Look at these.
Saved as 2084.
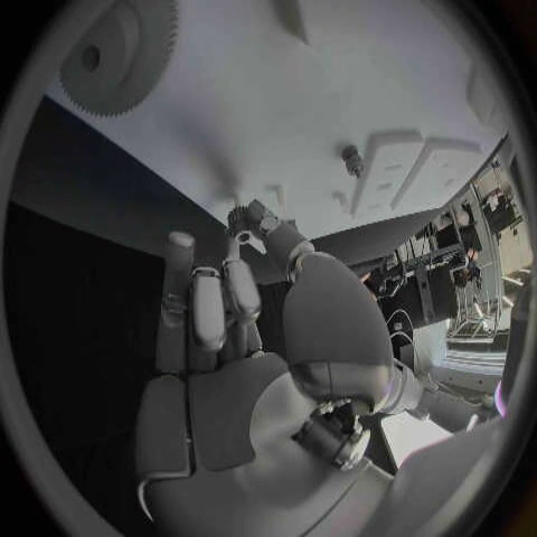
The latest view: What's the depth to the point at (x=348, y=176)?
approximately 12.2 cm

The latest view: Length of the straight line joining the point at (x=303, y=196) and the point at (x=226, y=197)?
approximately 7.8 cm

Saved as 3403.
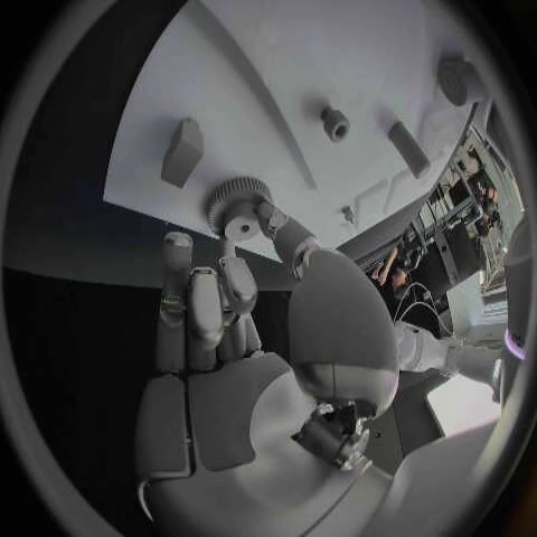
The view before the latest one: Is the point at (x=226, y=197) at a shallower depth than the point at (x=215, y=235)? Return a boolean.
true

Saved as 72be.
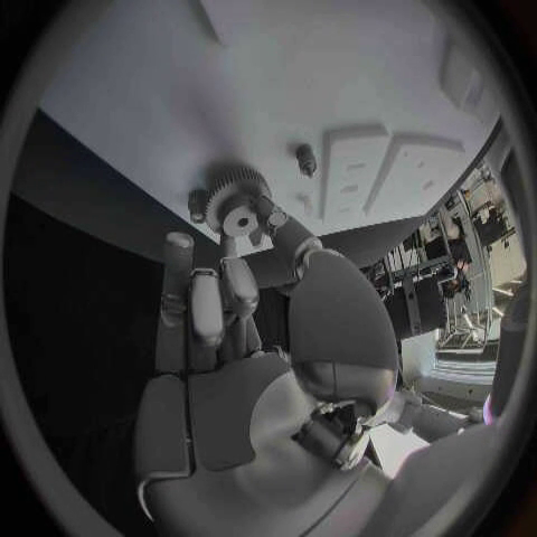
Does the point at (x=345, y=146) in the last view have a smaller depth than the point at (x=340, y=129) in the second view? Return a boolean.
false

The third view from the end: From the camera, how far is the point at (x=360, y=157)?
approximately 9.1 cm

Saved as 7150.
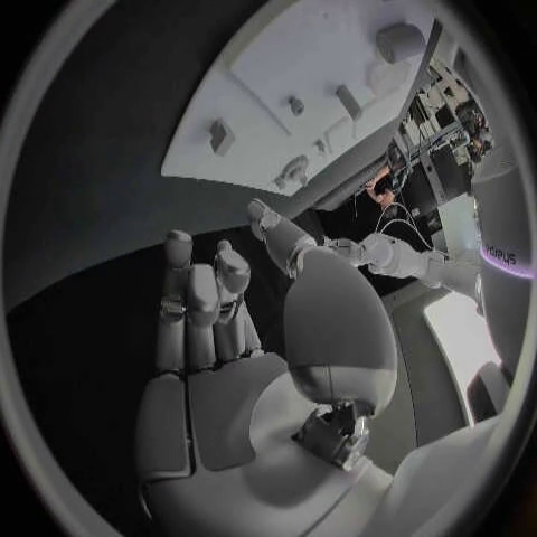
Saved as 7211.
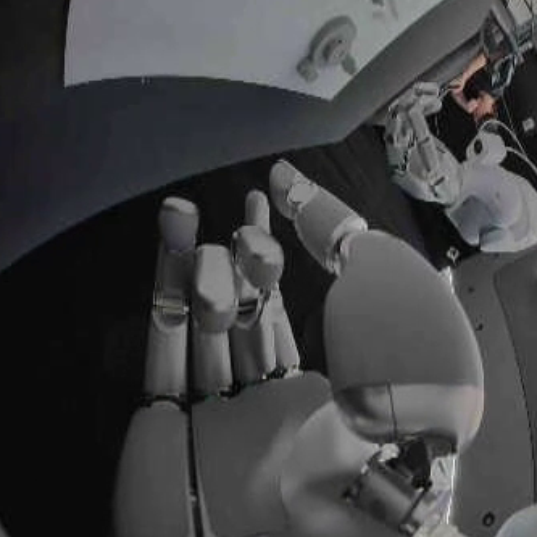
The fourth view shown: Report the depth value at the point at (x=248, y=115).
approximately 12.9 cm

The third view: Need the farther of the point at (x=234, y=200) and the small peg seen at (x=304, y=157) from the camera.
the point at (x=234, y=200)

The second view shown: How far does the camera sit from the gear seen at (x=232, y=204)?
approximately 10.8 cm

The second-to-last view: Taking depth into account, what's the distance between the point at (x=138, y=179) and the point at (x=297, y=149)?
approximately 24.7 cm

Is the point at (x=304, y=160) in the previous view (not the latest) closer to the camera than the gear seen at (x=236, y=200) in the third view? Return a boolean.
false

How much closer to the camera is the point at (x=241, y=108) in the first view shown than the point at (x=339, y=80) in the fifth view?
22.7 cm

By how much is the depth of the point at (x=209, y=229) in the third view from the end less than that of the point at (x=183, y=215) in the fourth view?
4.6 cm

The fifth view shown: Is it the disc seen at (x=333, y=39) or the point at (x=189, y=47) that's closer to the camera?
the point at (x=189, y=47)

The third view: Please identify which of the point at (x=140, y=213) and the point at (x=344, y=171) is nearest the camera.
the point at (x=344, y=171)

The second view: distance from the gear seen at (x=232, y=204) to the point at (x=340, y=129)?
approximately 8.1 cm

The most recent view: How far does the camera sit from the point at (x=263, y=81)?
approximately 20.7 cm

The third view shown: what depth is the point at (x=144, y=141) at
approximately 7.1 cm

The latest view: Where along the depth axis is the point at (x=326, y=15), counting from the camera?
approximately 14.8 cm

